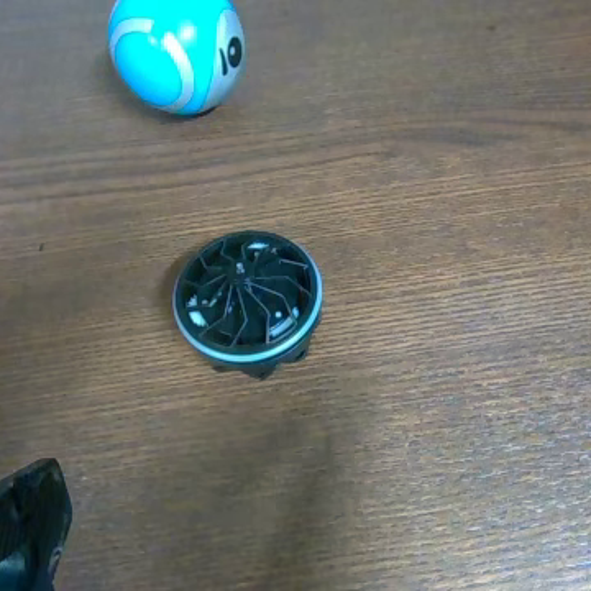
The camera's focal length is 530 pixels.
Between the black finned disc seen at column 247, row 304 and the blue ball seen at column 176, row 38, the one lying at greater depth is the blue ball.
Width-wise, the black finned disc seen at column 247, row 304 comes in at 52 mm.
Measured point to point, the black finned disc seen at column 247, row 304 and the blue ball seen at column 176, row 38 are 119 mm apart.
